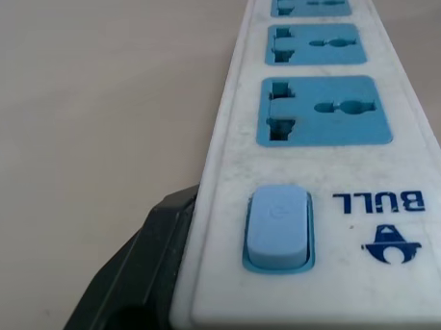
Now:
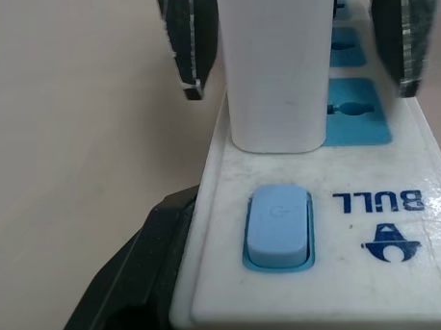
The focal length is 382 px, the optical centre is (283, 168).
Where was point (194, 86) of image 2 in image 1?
moved
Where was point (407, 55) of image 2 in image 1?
moved
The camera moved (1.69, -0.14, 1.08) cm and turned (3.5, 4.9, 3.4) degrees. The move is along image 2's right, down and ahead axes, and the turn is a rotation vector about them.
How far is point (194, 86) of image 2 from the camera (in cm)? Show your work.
Match in image 1: it moved, so can't triangulate
Depth by eye: about 8.2 cm
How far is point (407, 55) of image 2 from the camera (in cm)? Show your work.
Match in image 1: it moved, so can't triangulate
Depth by eye: about 7.8 cm
